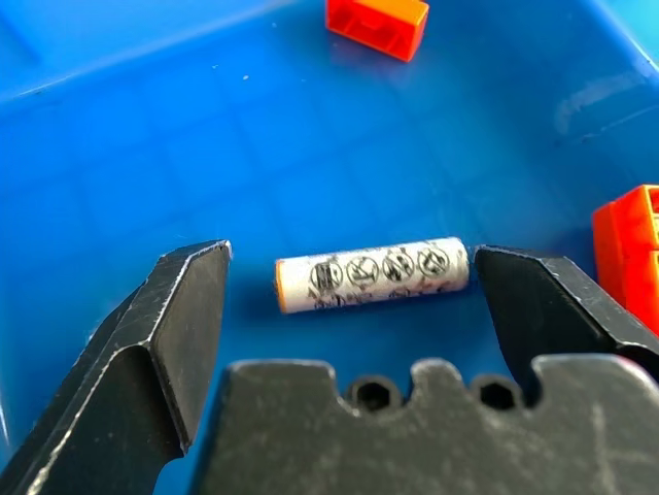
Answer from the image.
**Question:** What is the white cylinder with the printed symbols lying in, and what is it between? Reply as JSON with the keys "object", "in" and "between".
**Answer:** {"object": "white cylinder with printed symbols", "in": "blue tray", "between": "two black gripper jaws"}

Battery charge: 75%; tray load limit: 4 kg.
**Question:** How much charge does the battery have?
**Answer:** The battery's charge is 75%.

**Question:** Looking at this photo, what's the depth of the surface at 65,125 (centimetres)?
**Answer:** 13.1 cm

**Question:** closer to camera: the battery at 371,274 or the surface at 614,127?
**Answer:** the battery at 371,274

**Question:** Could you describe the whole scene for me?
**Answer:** A worn black gripper is held over a bright blue plastic tray, with its jaws on either side of a white battery printed with a row of round symbols. One red-orange block sits near the top of the view and more red-orange plastic is at the right edge. The floor of the tray has a faint grid pattern.

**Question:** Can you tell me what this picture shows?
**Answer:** It shows a black gripper reaching toward a small white battery in a blue plastic tray, with red-orange blocks nearby.

